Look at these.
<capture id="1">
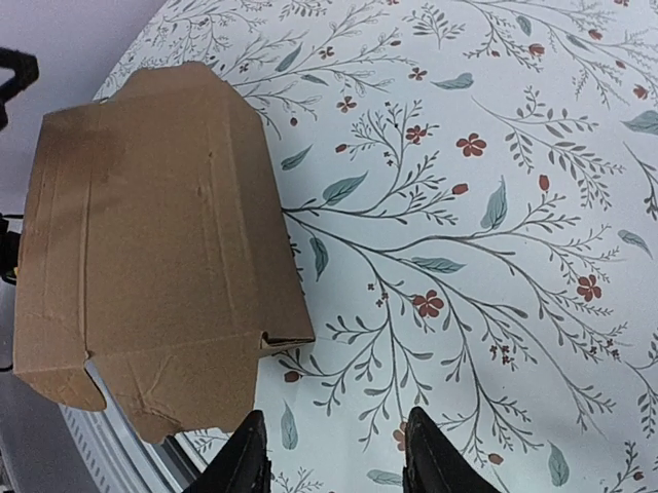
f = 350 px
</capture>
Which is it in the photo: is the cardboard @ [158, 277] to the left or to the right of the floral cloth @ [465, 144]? left
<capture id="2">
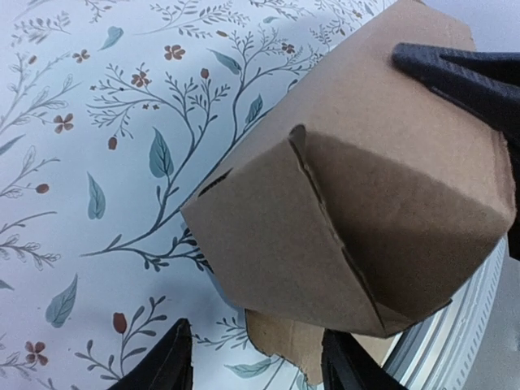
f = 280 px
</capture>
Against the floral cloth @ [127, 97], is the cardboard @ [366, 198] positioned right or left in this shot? right
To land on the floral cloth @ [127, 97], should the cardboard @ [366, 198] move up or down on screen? up
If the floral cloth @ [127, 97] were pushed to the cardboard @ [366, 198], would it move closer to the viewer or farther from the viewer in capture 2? closer
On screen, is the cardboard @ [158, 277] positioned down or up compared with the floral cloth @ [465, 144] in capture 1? down
